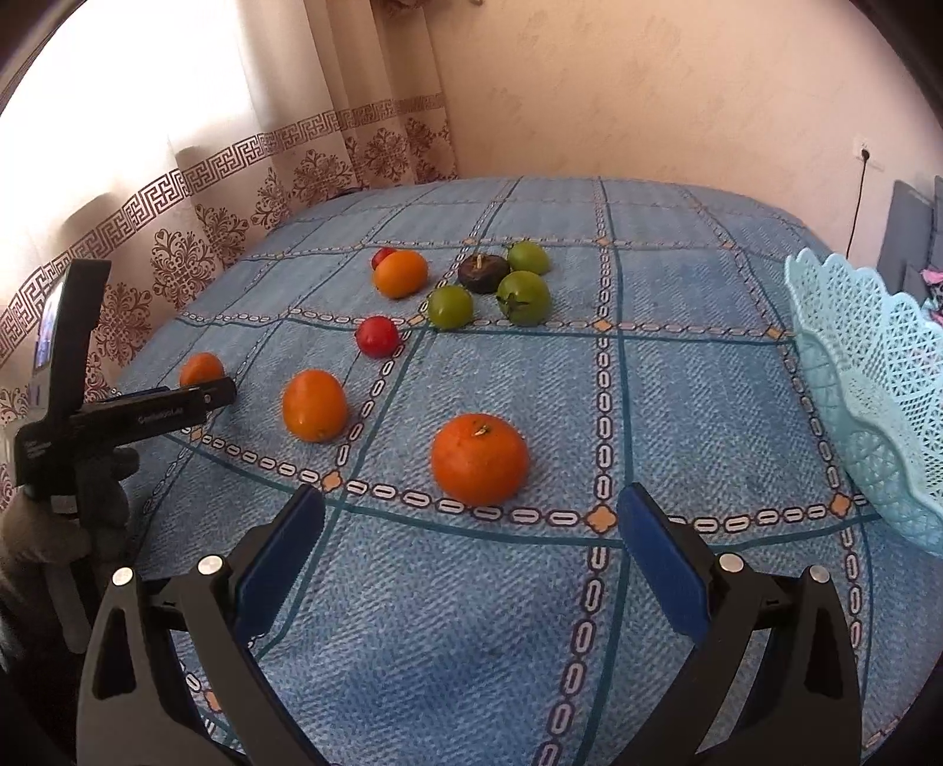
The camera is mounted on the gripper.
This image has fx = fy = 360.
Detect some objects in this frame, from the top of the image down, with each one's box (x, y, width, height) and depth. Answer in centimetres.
- green tomato: [507, 240, 43, 35], 25.6 cm
- orange tomato: [372, 250, 56, 49], 26.0 cm
- dark brown mushroom: [458, 253, 52, 42], 24.8 cm
- green tomato: [496, 271, 56, 55], 20.8 cm
- green tomato: [427, 285, 47, 45], 22.1 cm
- red cherry tomato: [355, 316, 46, 43], 21.6 cm
- orange tomato: [282, 369, 66, 74], 16.9 cm
- orange tomato: [430, 414, 99, 92], 13.0 cm

